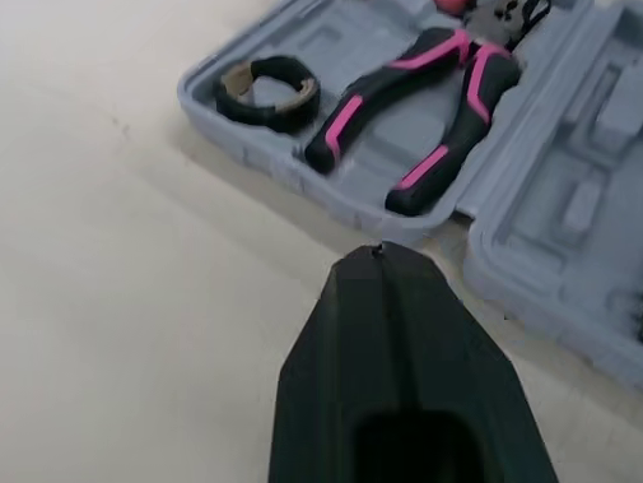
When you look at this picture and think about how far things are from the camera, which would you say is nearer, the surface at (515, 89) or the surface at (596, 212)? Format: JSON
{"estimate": "surface at (596, 212)"}
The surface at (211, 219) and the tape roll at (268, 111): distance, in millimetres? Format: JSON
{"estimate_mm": 47}
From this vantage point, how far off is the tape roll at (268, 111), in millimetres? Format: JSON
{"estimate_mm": 191}
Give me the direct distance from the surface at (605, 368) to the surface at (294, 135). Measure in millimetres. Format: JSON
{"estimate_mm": 135}
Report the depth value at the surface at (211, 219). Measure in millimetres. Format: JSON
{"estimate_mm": 187}
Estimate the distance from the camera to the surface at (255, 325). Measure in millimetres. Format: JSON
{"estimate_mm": 165}
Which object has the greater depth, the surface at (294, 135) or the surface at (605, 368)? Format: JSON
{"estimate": "surface at (294, 135)"}
